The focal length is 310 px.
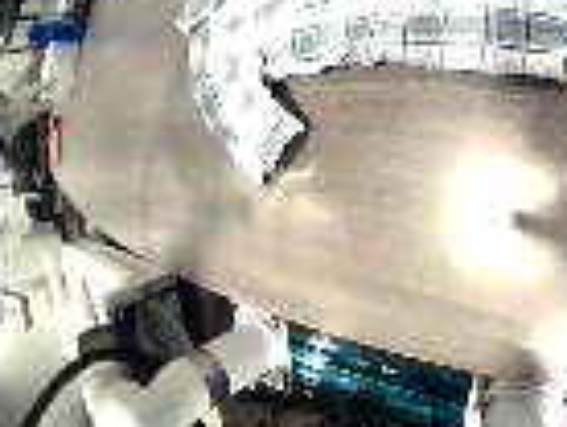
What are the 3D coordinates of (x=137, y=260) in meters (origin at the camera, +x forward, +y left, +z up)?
(2.122, 0.991, -0.266)

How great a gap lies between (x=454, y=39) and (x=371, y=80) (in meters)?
0.089

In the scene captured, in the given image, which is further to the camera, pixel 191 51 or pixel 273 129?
pixel 191 51

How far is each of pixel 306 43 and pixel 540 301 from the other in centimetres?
32.8

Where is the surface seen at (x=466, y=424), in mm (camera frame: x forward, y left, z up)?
(309, -235, -293)

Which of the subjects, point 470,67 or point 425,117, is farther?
point 425,117

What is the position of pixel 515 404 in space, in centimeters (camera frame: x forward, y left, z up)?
(24.2, -25.8, -22.0)

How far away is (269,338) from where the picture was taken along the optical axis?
536mm

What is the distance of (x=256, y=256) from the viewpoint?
0.423 meters

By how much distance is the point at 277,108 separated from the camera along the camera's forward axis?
330 mm

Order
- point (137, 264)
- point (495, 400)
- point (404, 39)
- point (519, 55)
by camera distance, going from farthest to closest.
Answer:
point (137, 264) > point (495, 400) > point (404, 39) > point (519, 55)

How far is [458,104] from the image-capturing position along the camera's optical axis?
23.2cm

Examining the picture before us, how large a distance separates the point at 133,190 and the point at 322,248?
19.24 inches

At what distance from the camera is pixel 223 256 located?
1.555ft

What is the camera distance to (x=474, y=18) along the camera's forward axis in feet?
0.646

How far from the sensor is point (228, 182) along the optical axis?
17.46 inches

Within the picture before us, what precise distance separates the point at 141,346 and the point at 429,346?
1750mm

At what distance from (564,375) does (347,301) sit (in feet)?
0.792

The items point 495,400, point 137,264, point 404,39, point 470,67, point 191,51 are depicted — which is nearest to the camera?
point 470,67

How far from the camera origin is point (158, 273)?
1.963 m

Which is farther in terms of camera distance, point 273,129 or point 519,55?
point 273,129

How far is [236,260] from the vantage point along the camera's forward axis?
0.456m

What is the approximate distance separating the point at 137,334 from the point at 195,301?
600mm
